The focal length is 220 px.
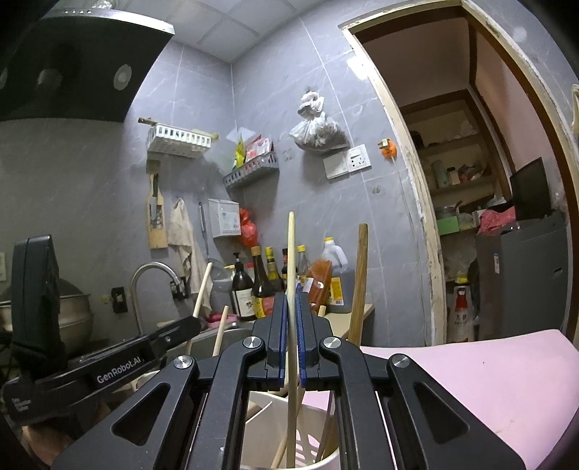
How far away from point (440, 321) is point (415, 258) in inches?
9.32

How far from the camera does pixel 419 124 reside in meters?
1.612

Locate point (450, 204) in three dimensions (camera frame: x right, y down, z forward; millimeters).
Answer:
(1385, -315, 1499)

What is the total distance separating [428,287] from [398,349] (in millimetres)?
364

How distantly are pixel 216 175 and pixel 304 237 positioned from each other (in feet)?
1.628

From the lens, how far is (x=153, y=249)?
0.684 meters

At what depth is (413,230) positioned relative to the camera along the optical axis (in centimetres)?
62.8

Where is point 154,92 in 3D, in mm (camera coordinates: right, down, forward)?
(-620, -697, 725)

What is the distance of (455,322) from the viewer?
1.190 metres

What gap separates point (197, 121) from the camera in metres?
0.913

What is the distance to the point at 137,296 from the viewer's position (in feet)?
2.004

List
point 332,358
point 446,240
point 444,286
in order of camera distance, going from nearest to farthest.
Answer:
point 332,358 < point 444,286 < point 446,240

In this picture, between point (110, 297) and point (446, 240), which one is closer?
point (110, 297)

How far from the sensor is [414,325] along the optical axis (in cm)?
62.3

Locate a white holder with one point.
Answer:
[260,437]

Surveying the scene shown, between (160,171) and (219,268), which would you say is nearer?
(160,171)

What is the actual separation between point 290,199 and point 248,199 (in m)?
0.251

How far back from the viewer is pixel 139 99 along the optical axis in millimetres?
666
